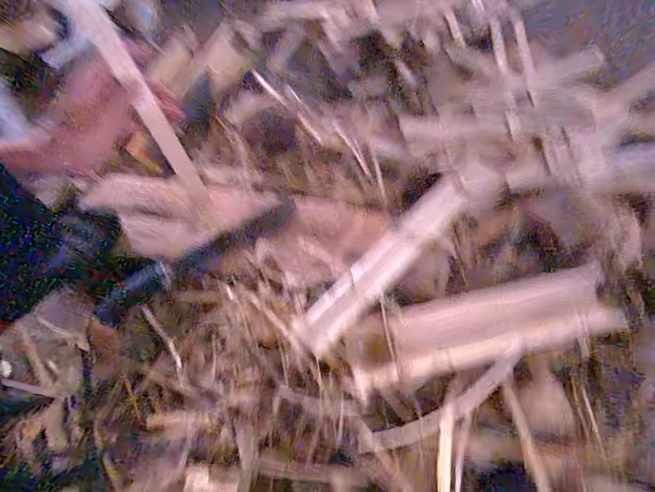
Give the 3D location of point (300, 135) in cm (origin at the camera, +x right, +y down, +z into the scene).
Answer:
(-4.4, -18.0, 62.0)

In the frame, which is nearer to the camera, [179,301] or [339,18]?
[179,301]

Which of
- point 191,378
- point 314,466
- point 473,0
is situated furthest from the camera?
point 473,0

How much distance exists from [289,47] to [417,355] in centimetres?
56.8

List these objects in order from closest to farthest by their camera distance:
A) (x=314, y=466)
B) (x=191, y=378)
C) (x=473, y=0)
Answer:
(x=314, y=466), (x=191, y=378), (x=473, y=0)

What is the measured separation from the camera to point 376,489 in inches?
17.58

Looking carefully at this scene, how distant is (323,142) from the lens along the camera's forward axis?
0.624 metres

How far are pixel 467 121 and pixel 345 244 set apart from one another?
289 millimetres

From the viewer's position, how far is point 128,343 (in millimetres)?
542

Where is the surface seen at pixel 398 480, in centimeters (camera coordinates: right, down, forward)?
(8.3, 27.3, 44.4)

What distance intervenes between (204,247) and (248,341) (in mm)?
148

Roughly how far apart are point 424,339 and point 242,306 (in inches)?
9.70

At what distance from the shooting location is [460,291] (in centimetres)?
51.5

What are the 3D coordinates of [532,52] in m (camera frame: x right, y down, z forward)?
(0.343, -0.323, 0.636)

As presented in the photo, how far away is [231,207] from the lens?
56.9 cm

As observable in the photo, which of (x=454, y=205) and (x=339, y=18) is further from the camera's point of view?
(x=339, y=18)

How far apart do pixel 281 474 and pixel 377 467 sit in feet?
0.396

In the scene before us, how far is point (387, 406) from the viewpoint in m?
0.461

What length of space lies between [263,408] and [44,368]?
0.319 metres

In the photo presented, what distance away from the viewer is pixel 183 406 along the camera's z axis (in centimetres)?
51.5

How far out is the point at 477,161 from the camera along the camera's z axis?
59.6 cm

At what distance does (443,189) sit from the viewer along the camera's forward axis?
56.3 centimetres

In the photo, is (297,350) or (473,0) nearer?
(297,350)
